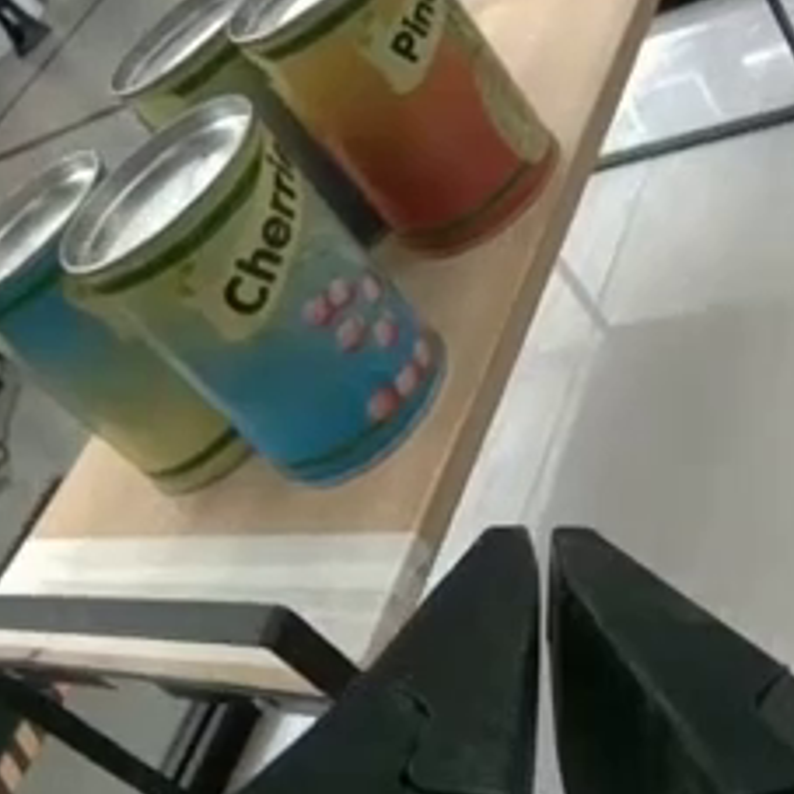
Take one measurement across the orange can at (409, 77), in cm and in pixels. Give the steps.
True size ≈ 5.9 cm
Edges: (325, 143), (475, 27)
Apparent size = sqrt((475 - 325)^2 + (143 - 27)^2) = 190 px
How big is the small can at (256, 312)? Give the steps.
True size ≈ 11.1 cm
Edges: (132, 158), (375, 461)
Apparent size = sqrt((375 - 132)^2 + (461 - 158)^2) = 388 px
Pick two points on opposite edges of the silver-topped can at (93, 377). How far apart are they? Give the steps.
True size ≈ 9.9 cm
Edges: (4, 204), (144, 474)
Apparent size = sqrt((144 - 4)^2 + (474 - 204)^2) = 304 px
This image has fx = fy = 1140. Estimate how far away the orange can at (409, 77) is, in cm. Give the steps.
Distance from the camera = focal length * true size / apparent size = 1140 * 5.9 / 190 = 35.4 cm
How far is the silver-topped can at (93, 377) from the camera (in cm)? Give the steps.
Distance from the camera = focal length * true size / apparent size = 1140 * 9.9 / 304 = 37.1 cm
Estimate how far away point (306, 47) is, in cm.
33.7
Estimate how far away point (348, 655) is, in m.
0.286
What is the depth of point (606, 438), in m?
0.506
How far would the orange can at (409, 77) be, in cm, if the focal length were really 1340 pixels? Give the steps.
Distance from the camera = focal length * true size / apparent size = 1340 * 5.9 / 190 = 41.6 cm
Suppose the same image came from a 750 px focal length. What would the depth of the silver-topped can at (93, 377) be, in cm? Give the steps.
Distance from the camera = focal length * true size / apparent size = 750 * 9.9 / 304 = 24.4 cm
